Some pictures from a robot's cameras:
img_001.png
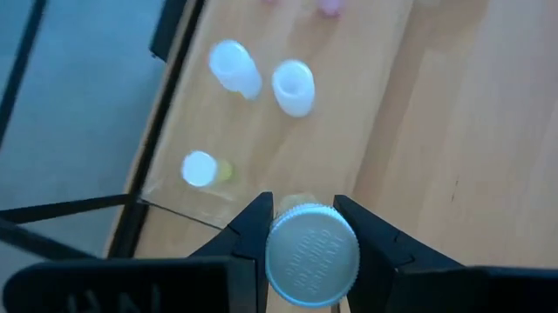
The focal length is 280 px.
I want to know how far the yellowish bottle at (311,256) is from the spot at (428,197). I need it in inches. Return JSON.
{"estimate_in": 10.5}
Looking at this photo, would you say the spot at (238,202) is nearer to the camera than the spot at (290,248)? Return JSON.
{"estimate": false}
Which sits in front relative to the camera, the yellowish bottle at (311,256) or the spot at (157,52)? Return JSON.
{"estimate": "yellowish bottle at (311,256)"}
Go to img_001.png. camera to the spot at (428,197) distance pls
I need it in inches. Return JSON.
{"estimate_in": 11.7}
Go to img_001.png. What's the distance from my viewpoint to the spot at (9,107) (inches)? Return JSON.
{"estimate_in": 52.7}
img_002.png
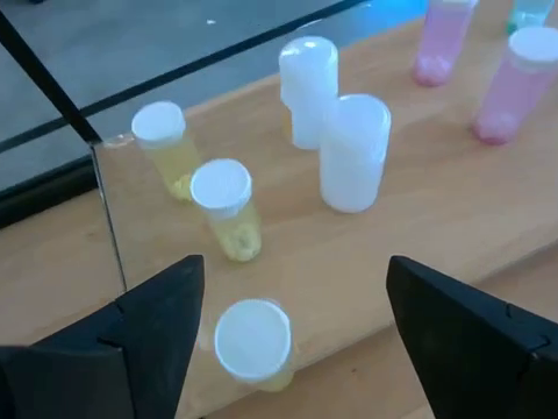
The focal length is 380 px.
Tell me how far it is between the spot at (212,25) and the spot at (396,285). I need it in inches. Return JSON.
{"estimate_in": 78.7}
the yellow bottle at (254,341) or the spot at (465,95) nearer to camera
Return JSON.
{"estimate": "yellow bottle at (254,341)"}
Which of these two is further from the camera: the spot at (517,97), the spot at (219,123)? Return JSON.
{"estimate": "spot at (219,123)"}
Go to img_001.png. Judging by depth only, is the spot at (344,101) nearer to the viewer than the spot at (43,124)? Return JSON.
{"estimate": true}
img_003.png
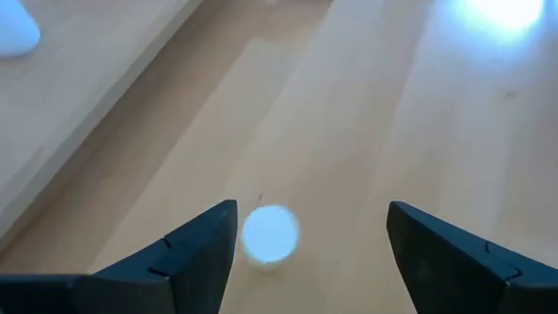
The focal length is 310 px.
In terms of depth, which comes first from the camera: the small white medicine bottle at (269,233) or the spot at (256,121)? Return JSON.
{"estimate": "small white medicine bottle at (269,233)"}
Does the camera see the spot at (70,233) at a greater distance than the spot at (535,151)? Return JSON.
{"estimate": false}
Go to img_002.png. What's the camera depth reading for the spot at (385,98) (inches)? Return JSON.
{"estimate_in": 10.3}
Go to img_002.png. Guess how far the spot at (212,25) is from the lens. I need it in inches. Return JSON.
{"estimate_in": 72.4}
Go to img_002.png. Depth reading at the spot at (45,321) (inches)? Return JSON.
{"estimate_in": 9.8}
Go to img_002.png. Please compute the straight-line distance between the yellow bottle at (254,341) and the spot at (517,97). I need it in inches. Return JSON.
{"estimate_in": 7.4}
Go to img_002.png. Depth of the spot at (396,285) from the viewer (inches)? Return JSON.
{"estimate_in": 4.0}
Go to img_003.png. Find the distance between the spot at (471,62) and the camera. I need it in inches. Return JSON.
{"estimate_in": 11.3}
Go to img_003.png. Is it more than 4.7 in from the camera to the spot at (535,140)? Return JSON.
{"estimate": true}
